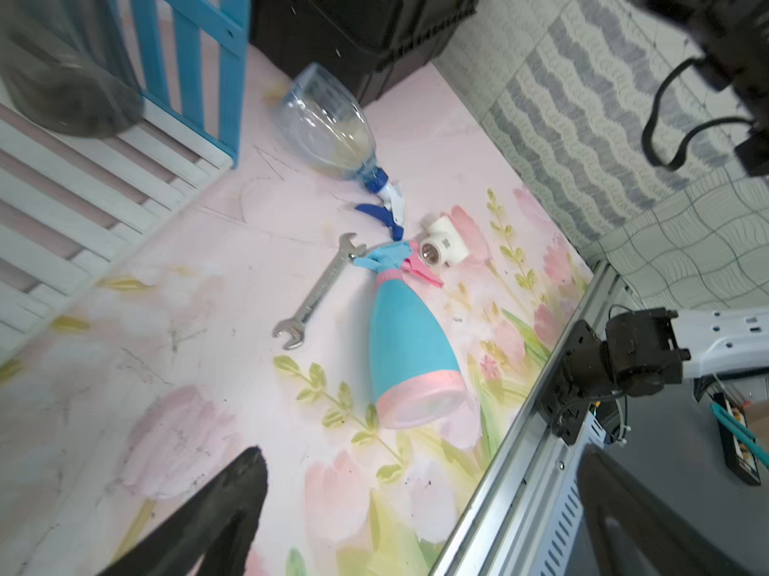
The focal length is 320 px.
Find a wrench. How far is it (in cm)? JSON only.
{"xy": [291, 325], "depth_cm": 31.5}
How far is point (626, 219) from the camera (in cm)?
64.2
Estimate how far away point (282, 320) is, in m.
0.317
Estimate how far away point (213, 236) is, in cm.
31.5
